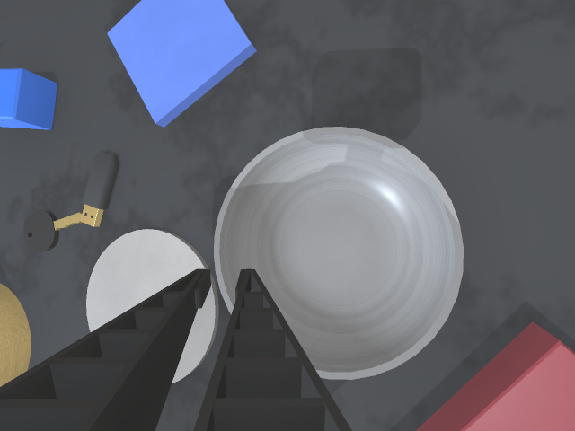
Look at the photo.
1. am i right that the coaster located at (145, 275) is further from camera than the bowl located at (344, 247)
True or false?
True.
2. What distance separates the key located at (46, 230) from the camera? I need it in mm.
Estimated at 235 millimeters.
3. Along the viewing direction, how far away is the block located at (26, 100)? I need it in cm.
Looks like 22.3 centimeters.
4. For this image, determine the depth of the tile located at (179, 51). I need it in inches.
8.0 inches from the camera.
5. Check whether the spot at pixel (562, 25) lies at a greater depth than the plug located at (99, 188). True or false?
False.
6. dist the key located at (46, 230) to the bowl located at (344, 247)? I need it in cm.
approx 20.2 centimeters
